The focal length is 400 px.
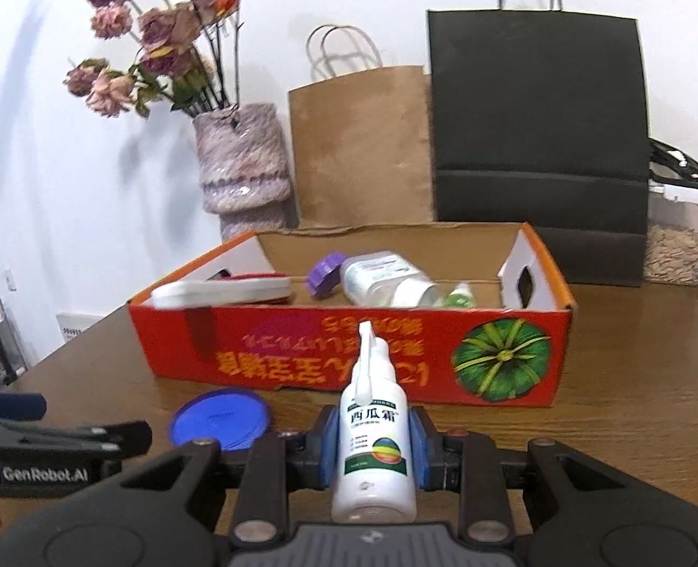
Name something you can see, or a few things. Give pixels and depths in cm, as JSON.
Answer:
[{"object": "white spray bottle", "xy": [376, 438], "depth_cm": 11.1}, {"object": "red cardboard box", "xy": [320, 358], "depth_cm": 25.0}, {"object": "blue round lid", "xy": [221, 417], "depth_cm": 22.9}]

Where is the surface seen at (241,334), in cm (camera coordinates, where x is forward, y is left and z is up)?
(25.9, 7.3, -3.4)

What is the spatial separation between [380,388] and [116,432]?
4.93 inches

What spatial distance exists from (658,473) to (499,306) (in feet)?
0.758

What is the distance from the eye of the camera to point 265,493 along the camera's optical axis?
65 mm

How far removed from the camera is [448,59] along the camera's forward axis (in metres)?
0.380

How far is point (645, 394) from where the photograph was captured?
8.23 inches

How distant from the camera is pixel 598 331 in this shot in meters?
0.296

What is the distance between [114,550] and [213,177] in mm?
520

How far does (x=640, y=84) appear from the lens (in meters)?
0.300

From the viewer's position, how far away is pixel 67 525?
0.145ft

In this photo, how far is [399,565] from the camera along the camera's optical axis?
1.77 inches

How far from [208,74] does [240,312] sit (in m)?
0.416

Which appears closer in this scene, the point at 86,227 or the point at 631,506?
the point at 631,506

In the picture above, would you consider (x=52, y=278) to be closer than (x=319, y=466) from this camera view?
No

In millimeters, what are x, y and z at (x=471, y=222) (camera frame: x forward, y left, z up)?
(428, -137, 70)

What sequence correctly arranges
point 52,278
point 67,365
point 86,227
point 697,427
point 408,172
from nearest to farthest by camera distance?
point 697,427, point 67,365, point 408,172, point 86,227, point 52,278

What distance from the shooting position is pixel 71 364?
354 millimetres
